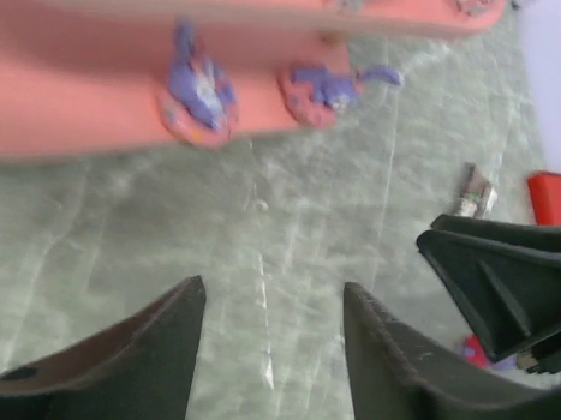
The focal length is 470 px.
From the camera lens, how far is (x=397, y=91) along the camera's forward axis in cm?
56.7

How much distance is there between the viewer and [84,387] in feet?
0.219

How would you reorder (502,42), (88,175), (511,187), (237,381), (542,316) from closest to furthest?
(542,316), (88,175), (237,381), (511,187), (502,42)

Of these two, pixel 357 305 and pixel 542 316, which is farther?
pixel 542 316

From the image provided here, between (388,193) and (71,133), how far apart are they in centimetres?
33.1

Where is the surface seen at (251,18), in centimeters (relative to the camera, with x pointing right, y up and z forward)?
(-1.1, 7.5, 18.8)

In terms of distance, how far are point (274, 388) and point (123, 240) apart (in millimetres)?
165

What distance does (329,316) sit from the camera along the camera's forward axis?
1.383ft

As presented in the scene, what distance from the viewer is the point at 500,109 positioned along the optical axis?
2.382 feet

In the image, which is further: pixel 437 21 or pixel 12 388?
pixel 437 21

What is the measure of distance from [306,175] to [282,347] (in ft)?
0.525

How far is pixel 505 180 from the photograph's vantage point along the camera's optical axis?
26.84 inches

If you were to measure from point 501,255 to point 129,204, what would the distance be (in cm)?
24.5

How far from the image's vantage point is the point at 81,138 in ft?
0.981

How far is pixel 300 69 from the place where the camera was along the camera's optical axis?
40.0 cm

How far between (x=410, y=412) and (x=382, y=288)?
41.8 centimetres

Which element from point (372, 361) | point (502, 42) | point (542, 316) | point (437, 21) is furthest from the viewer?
point (502, 42)

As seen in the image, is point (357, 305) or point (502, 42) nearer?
point (357, 305)

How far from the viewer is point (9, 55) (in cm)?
28.5

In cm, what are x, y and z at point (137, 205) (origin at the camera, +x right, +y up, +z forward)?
(-10.2, 0.3, 34.0)

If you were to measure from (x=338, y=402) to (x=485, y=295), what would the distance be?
19.9cm

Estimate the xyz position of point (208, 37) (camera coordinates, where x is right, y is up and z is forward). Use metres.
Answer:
(-0.057, 0.136, 0.379)

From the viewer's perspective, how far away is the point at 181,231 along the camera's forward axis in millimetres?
356
